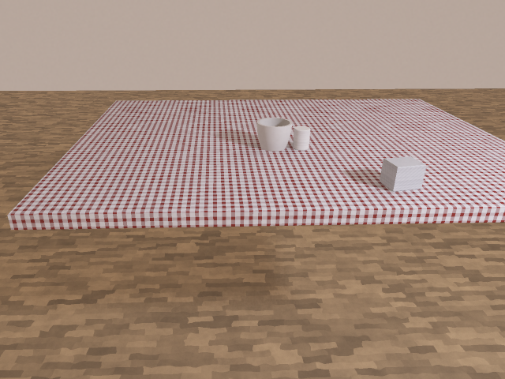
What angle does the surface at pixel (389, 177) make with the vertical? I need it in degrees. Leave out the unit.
0
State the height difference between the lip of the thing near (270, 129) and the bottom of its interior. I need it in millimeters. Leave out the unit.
55
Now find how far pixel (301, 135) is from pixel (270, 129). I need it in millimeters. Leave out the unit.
72
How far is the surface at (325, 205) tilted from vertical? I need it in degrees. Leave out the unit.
88
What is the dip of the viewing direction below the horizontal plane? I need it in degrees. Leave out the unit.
25
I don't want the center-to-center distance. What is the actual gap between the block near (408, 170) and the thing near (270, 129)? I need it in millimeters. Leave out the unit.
219
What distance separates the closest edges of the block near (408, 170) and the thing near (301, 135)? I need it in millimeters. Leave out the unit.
198
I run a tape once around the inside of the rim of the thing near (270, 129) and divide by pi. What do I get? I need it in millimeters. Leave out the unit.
67
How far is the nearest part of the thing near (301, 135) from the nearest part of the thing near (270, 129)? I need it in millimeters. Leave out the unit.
5
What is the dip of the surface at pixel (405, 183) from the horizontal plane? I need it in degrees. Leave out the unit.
90
